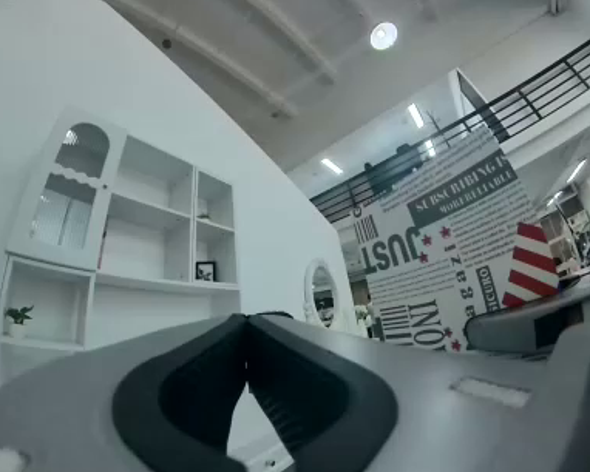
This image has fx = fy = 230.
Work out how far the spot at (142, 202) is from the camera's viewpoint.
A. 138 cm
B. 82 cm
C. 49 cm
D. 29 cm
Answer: B. 82 cm
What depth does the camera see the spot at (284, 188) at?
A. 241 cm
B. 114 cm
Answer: A. 241 cm
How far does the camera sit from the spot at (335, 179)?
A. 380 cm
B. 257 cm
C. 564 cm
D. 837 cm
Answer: C. 564 cm
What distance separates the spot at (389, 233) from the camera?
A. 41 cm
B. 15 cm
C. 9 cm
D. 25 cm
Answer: D. 25 cm
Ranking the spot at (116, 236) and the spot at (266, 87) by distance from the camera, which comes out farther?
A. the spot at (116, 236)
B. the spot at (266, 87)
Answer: B. the spot at (266, 87)
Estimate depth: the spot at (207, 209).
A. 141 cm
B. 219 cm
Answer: A. 141 cm
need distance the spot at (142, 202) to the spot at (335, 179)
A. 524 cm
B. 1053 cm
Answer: A. 524 cm
